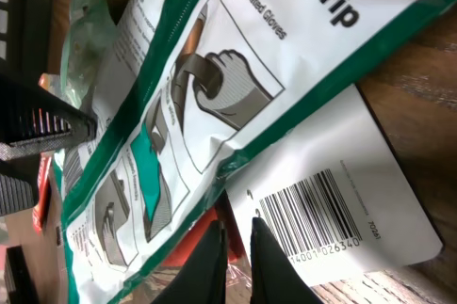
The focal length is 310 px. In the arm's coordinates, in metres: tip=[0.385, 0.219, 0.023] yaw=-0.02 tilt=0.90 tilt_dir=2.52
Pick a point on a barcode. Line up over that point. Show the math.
Barcode: pixel (306, 215)
Where the gripper would land: (292, 226)
Gap right in the image ≈ 0.006 m
Gap up in the image ≈ 0.005 m
Image right, in the arm's axes = (cos(yaw), sin(yaw)) = (cos(-0.02), sin(-0.02)) = (1.000, -0.020)
Image up, in the arm's axes = (-sin(yaw), cos(yaw)) = (0.020, 1.000)
Move = gap right · image right + gap up · image up = 0.006 · (1.000, -0.020) + 0.005 · (0.020, 1.000) = (0.006, 0.005) m
Goal = tip + move = (0.385, 0.219) + (0.006, 0.005) = (0.391, 0.224) m
Length of the move = √(0.006² + 0.005²) = 0.008 m
Lined up to begin with (within 0.02 m)? 0.008 < 0.02, so yes
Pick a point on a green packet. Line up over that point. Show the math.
Green packet: pixel (273, 31)
Where the gripper would land: (292, 226)
Gap right in the image ≈ 0.006 m (measured parallel to the ground, though from here the point appears left of the landing spot)
Gap up in the image ≈ 0.069 m
Image right, in the arm's axes = (cos(yaw), sin(yaw)) = (cos(-0.02), sin(-0.02)) = (1.000, -0.020)
Image up, in the arm's axes = (-sin(yaw), cos(yaw)) = (0.020, 1.000)
Move = gap right · image right + gap up · image up = 0.006 · (1.000, -0.020) + 0.069 · (0.020, 1.000) = (0.007, 0.069) m
Goal = tip + move = (0.385, 0.219) + (0.007, 0.069) = (0.392, 0.288) m
Length of the move = √(0.007² + 0.069²) = 0.069 m
Lined up to begin with (within 0.02 m)? 0.069 ≥ 0.02, so no
